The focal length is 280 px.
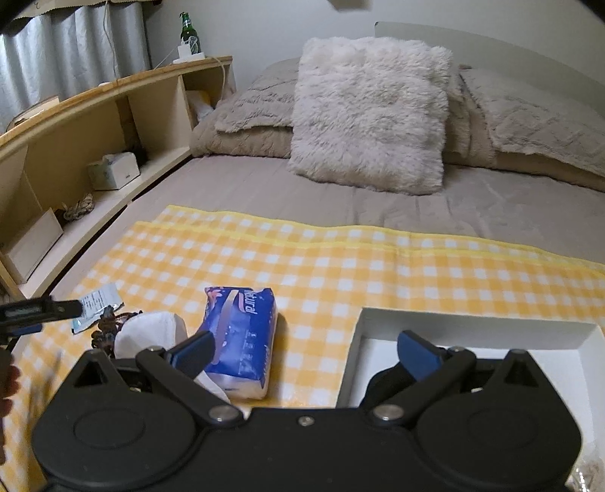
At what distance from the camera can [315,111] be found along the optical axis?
56.8cm

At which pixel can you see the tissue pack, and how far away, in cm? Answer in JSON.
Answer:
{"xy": [242, 340], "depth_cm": 26.3}

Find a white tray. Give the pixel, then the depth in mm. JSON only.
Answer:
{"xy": [472, 322], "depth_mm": 259}

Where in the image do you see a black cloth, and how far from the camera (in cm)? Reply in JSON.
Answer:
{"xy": [382, 385], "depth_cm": 24.3}

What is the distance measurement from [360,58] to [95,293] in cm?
69.5

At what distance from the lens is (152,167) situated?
28.14 inches

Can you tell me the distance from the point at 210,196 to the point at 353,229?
34.3cm

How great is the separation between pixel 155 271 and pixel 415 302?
40.2 centimetres

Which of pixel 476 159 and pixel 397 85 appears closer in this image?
pixel 397 85

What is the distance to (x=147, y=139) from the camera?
82.7 cm

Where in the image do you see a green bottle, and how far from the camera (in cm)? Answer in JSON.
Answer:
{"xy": [188, 34], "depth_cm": 77.8}

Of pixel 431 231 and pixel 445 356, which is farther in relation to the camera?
pixel 431 231

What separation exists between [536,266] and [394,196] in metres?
0.318

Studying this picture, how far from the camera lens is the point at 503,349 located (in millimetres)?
262

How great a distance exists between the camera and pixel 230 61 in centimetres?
89.7

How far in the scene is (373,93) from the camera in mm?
499

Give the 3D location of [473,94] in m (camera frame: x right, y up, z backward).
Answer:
(0.505, 0.518, -0.645)

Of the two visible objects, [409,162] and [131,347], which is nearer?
[131,347]

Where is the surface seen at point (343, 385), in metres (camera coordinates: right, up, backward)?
(0.030, -0.108, -0.231)

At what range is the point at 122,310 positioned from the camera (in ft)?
1.155

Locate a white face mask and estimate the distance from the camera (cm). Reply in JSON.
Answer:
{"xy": [151, 334], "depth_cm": 23.2}

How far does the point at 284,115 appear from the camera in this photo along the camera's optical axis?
669 mm
